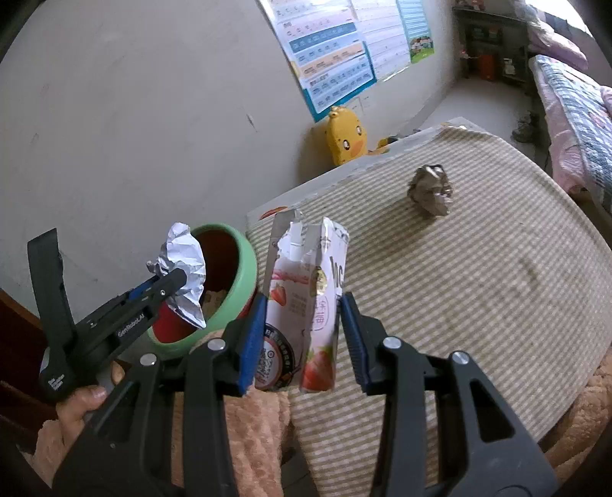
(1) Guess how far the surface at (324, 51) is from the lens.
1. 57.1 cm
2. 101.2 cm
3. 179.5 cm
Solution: 1
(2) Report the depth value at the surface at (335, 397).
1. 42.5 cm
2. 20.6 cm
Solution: 2
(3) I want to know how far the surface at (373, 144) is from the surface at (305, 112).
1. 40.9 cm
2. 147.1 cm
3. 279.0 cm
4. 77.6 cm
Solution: 1
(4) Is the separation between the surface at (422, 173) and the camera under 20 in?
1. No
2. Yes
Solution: 2
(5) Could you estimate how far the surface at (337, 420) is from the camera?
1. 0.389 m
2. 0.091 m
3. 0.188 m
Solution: 3
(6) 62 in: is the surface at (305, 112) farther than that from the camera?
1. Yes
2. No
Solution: 2
